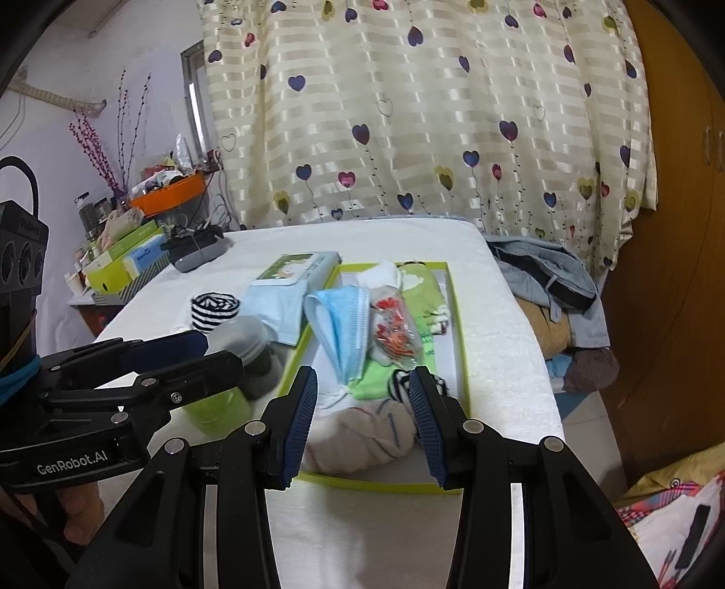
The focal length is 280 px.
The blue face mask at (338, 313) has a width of 47 millimetres.
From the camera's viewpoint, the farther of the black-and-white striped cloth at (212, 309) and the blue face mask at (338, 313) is the black-and-white striped cloth.
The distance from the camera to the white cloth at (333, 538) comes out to 143 millimetres.
